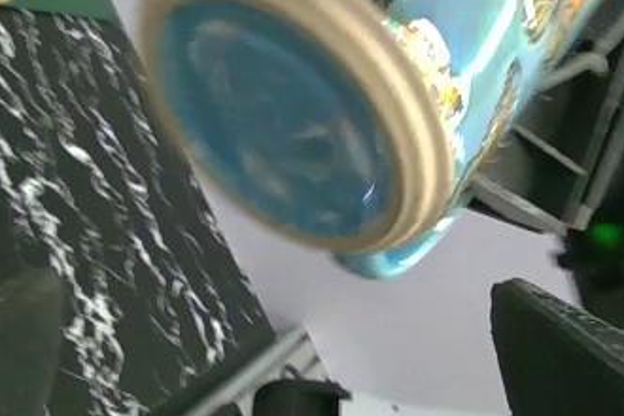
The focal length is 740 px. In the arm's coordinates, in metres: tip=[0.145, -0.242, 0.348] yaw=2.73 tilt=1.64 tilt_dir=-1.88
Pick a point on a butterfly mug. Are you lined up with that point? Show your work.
Butterfly mug: pixel (354, 31)
Where the gripper would land if it went straight down: left of the image
Error right in the image ≈ -0.033 m (as if seen from straight overhead; perspective puts the point's pixel right of the landing spot)
Error up in the image ≈ 0.019 m
Image right, in the arm's axes = (cos(yaw), sin(yaw)) = (cos(2.73), sin(2.73)) = (-0.916, 0.400)
Image up, in the arm's axes = (-sin(yaw), cos(yaw)) = (-0.400, -0.916)
Move = error right × image right + error up × image up = -0.033 × (-0.916, 0.400) + 0.019 × (-0.400, -0.916) = (0.023, -0.031) m
Goal = tip + move = (0.145, -0.242) + (0.023, -0.031) = (0.168, -0.273) m
Distance to move = √(0.023² + (-0.031)²) = 0.039 m
Lined up (within 0.02 m)? 0.039 ≥ 0.02, so no
